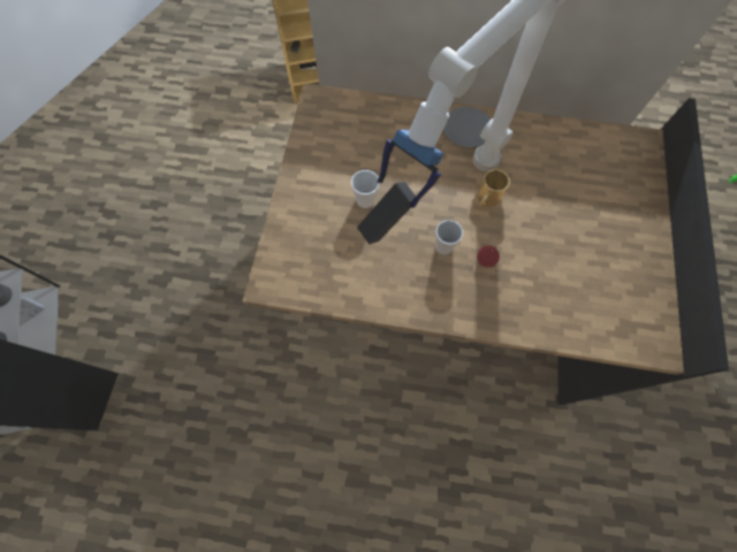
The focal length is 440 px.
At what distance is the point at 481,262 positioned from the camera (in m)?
1.225

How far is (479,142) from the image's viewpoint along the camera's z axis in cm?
139.5

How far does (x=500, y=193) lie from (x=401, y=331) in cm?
94.1

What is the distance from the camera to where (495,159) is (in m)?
1.347

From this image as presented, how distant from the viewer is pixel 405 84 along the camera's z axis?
5.548ft

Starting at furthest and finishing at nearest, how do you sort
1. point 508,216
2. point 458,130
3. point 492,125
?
point 458,130, point 508,216, point 492,125

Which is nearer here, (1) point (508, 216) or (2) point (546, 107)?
(1) point (508, 216)

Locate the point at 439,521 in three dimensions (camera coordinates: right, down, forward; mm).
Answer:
(282, 978, 1758)

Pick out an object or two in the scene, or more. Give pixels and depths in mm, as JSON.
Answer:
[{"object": "block", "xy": [386, 213], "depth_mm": 985}, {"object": "cup", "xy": [447, 235], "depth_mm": 1267}, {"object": "plate", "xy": [465, 127], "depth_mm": 1429}]

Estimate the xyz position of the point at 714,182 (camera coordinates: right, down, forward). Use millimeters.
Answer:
(1816, -493, 2318)

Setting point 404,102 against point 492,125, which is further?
point 404,102

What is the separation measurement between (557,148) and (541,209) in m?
0.235

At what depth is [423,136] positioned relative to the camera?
0.877 metres

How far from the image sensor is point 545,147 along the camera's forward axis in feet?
4.608

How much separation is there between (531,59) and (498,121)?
218 millimetres

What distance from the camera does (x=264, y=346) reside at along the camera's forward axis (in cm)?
201.0

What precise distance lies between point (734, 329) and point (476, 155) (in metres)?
1.637

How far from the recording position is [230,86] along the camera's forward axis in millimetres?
2554
